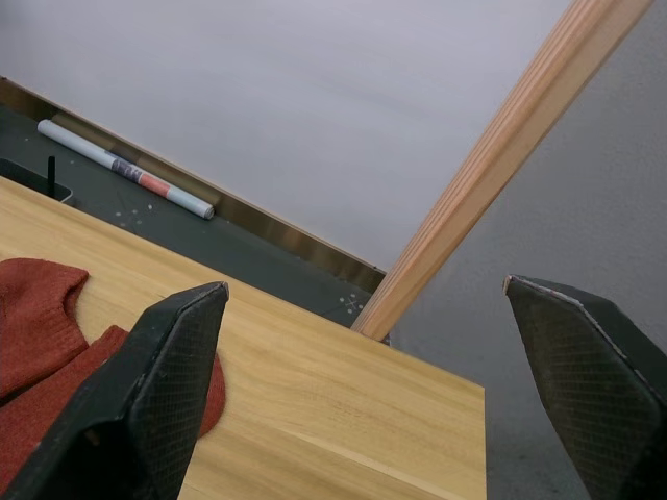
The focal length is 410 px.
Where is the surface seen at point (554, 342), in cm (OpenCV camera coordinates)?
(4.6, 2.0, 8.3)

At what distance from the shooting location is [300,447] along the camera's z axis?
0.932 ft

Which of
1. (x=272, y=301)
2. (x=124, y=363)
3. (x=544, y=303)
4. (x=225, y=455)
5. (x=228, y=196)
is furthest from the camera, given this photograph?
(x=228, y=196)

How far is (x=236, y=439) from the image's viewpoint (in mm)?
275

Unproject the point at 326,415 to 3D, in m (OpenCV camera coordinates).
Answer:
(-0.005, 0.126, 0.305)

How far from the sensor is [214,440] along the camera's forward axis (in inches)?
10.63

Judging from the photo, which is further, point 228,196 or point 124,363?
point 228,196

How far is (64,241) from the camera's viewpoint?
33.1cm

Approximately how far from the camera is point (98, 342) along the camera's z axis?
0.919 feet

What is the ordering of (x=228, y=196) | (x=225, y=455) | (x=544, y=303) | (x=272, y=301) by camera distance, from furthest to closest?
(x=228, y=196), (x=272, y=301), (x=225, y=455), (x=544, y=303)

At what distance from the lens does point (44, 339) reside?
270 millimetres

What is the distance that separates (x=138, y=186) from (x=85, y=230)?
93.5cm

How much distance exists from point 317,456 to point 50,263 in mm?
247

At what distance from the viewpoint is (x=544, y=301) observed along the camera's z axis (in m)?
0.087

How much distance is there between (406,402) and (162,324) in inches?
11.71

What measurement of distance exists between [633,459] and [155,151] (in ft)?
4.106

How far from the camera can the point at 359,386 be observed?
12.97 inches

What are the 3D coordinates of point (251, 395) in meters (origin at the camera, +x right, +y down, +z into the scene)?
(-0.060, 0.109, 0.298)

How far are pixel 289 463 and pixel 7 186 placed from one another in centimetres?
33.0

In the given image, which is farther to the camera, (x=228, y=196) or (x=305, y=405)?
(x=228, y=196)

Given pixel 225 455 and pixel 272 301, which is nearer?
pixel 225 455

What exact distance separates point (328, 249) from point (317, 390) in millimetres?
877

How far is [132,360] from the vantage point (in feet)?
0.214
